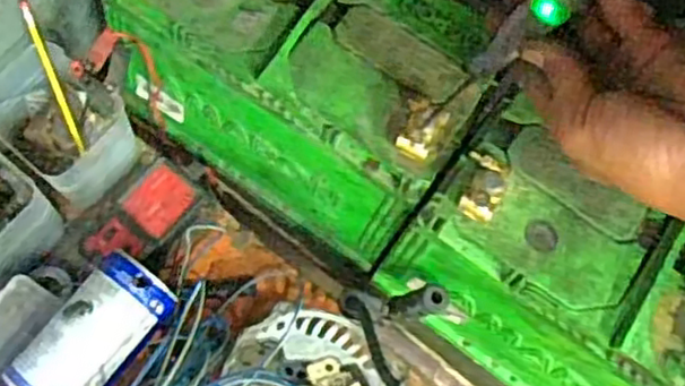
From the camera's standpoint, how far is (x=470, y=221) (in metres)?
0.55

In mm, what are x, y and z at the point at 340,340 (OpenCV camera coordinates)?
(-2, 114, 614)

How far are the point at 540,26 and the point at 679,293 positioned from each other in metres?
0.24

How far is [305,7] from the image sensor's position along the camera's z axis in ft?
1.99

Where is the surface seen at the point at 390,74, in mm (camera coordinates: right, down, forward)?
(37, -92, 595)

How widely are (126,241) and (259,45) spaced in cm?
20.2

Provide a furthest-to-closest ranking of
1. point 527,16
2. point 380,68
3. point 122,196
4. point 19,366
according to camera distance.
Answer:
point 122,196 → point 380,68 → point 19,366 → point 527,16

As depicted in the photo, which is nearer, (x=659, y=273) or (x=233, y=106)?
(x=659, y=273)

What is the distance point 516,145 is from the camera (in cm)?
57.3

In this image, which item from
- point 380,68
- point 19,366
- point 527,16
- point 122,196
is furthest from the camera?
point 122,196

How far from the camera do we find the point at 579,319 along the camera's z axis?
54.3 centimetres

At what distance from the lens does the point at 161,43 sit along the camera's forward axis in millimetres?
602

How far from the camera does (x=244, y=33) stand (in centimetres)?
58.3

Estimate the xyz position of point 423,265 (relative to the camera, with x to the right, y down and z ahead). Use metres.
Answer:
(0.064, 0.057, 0.629)

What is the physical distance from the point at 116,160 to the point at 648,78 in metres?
0.42

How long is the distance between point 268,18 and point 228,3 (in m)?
0.03

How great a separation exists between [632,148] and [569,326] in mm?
199

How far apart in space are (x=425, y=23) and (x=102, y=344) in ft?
1.14

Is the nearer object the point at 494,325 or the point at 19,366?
the point at 19,366

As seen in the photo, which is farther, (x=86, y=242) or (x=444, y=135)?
(x=86, y=242)

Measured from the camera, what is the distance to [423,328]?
730 mm

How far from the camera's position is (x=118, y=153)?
636mm

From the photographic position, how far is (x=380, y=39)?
1.984 ft
